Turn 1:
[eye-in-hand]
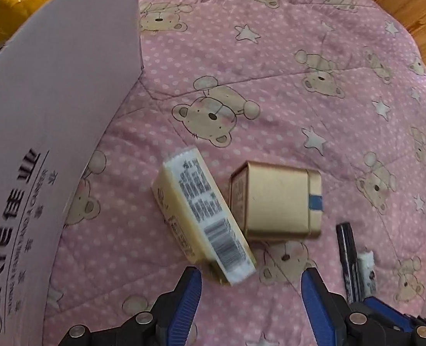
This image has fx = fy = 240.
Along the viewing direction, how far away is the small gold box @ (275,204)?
About 13.4 cm.
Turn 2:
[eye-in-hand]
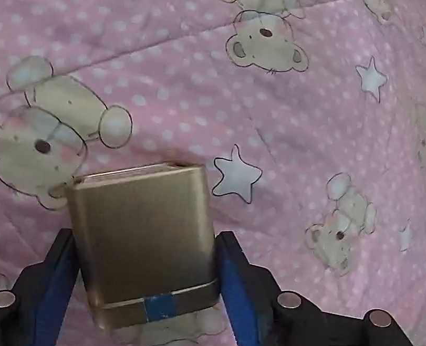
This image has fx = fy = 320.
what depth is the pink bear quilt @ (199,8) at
About 14.8 cm.
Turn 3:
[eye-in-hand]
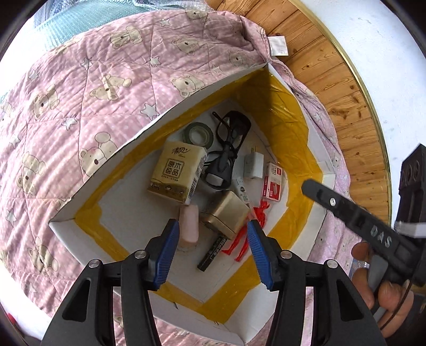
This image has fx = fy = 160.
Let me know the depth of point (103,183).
About 12.4 cm.
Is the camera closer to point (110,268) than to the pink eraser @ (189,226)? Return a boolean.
True
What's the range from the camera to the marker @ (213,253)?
About 22.5 cm.
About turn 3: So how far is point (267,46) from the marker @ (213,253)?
About 49.1 cm.
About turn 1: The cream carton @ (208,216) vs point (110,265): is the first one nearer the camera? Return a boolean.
True
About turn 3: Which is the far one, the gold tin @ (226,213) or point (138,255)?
The gold tin @ (226,213).
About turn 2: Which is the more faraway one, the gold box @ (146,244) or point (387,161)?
Point (387,161).
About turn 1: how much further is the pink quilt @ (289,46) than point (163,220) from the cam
About 5.7 cm.
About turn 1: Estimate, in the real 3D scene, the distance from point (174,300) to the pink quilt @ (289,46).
About 25.1 cm.
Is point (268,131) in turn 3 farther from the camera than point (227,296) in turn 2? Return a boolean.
True
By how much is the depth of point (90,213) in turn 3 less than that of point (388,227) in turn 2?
8.1 cm.
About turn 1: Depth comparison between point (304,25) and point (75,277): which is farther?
Point (304,25).
